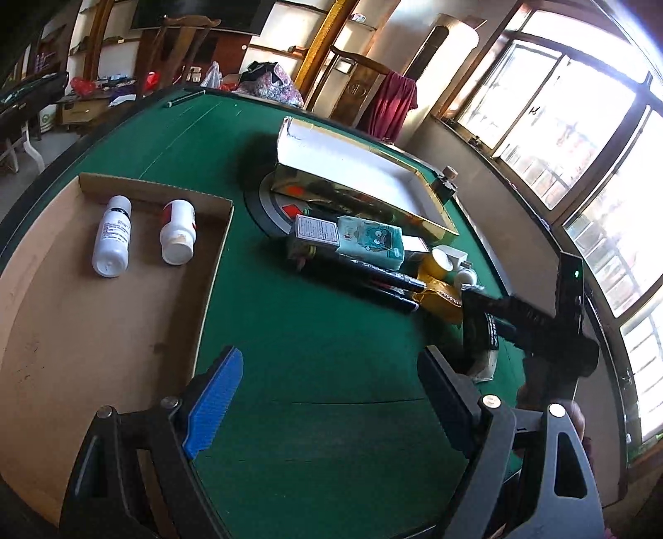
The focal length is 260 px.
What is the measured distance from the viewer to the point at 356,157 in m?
0.493

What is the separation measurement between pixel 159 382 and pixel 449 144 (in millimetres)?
1996

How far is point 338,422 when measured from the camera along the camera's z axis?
0.593 ft

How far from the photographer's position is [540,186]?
1.036 metres

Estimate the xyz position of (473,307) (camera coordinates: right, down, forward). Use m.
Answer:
(0.161, 0.032, 0.254)

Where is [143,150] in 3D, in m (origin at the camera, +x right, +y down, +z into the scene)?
(-0.278, -0.192, 0.266)

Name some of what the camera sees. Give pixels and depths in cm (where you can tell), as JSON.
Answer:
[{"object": "teal tissue pack", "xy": [371, 241], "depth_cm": 27.5}, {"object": "card box", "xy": [317, 228], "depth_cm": 25.7}, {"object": "cardboard tray", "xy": [83, 340]}, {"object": "gold-walled box", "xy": [352, 199], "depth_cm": 33.4}, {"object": "yellow packet", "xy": [439, 299], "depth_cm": 29.2}, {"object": "round black disc", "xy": [265, 207], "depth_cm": 29.3}]

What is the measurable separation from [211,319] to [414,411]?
0.663ft

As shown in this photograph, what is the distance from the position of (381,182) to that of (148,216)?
0.417 metres

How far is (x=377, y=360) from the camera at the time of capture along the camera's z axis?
232 millimetres

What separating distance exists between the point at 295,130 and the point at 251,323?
0.403m

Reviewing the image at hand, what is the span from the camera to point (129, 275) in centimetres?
16.8

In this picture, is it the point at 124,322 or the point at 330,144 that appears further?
the point at 330,144

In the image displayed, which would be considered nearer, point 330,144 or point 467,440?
point 467,440

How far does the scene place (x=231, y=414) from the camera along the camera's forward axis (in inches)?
6.02

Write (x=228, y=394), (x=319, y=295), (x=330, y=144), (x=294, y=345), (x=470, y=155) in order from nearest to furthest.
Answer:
(x=228, y=394) < (x=294, y=345) < (x=319, y=295) < (x=330, y=144) < (x=470, y=155)

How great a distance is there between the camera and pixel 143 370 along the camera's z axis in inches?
5.35

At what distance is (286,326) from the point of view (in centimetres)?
21.5
